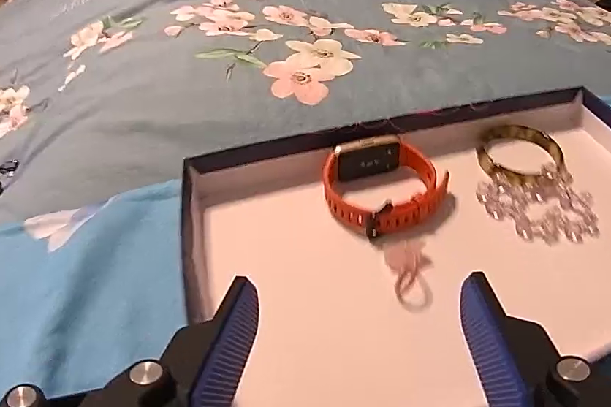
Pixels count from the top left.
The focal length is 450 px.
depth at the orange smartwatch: 27.5 centimeters
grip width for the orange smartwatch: 6.8 centimeters
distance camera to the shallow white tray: 18.1 centimeters
